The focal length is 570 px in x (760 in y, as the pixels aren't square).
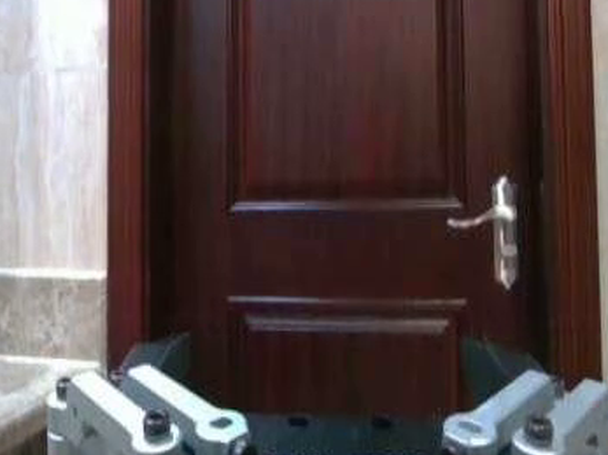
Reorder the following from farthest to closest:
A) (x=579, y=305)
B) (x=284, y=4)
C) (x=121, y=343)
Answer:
(x=284, y=4) → (x=121, y=343) → (x=579, y=305)

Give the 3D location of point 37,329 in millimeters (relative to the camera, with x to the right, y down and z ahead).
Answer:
(-499, 143, 1077)

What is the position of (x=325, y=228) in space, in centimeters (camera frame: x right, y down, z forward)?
(3.9, 0.0, 109.8)

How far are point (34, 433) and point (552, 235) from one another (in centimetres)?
81.5

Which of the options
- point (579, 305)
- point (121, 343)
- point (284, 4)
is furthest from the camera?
point (284, 4)

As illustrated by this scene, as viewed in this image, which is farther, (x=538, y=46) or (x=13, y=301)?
(x=13, y=301)

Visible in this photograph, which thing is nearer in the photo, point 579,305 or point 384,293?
point 579,305

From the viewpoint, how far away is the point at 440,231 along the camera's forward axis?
1057 millimetres

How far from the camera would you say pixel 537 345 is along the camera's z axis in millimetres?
992

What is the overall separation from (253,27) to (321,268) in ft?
1.26

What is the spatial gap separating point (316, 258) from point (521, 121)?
1.377 feet

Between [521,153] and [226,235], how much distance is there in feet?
1.85

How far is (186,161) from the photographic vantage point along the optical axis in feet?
3.71

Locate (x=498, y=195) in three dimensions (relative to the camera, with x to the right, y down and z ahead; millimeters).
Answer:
(349, -45, 1033)

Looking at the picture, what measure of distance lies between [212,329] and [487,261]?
531 mm

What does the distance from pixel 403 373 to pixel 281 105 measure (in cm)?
44.6

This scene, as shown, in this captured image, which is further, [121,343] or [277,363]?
[277,363]

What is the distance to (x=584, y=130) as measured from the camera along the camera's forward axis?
35.66 inches

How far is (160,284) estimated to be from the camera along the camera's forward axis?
1.09 metres

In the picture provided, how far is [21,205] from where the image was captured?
1.07m

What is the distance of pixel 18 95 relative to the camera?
1.06 meters

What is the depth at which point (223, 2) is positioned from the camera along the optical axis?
1121 mm

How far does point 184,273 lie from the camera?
44.85 inches
